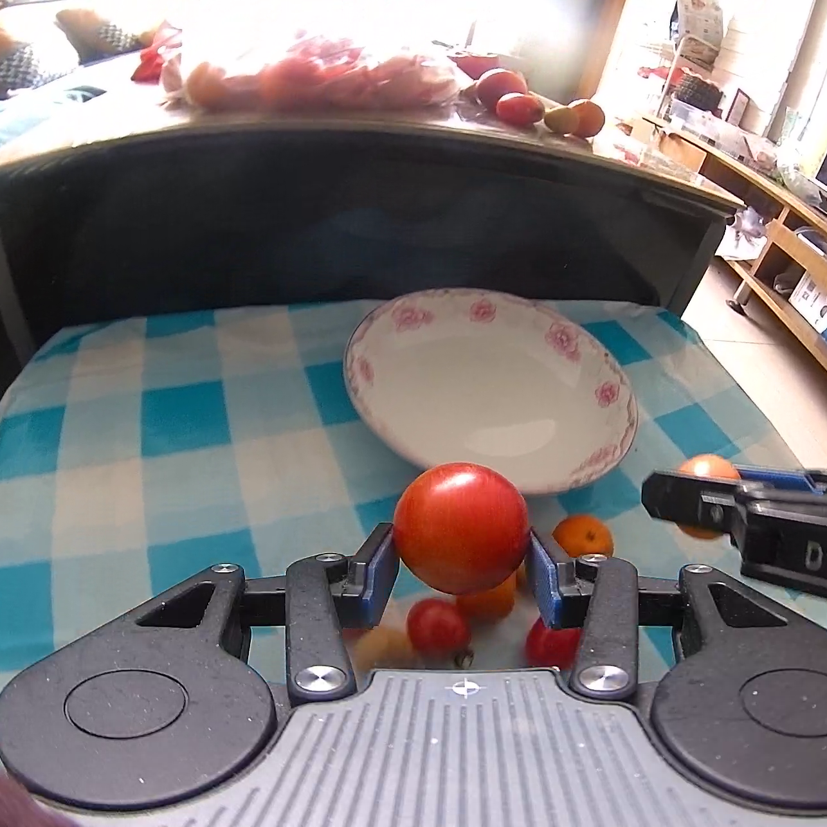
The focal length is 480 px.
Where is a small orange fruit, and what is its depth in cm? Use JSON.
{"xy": [582, 532], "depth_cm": 23.0}
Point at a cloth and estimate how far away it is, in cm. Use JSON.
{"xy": [150, 451], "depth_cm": 22.7}
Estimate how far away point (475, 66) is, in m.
0.428
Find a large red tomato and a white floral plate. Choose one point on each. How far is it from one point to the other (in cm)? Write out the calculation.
Large red tomato: pixel (460, 535), depth ≈ 12.6 cm
White floral plate: pixel (485, 378), depth ≈ 31.9 cm
Difference across the image ≈ 6.3 cm
Depth difference = 31.9 - 12.6 = 19.3 cm
Distance = √(difference across the image² + depth difference²) = √(6.3² + 19.3²) = 20.3 cm
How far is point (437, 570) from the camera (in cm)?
12.9
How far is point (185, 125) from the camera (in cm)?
20.3
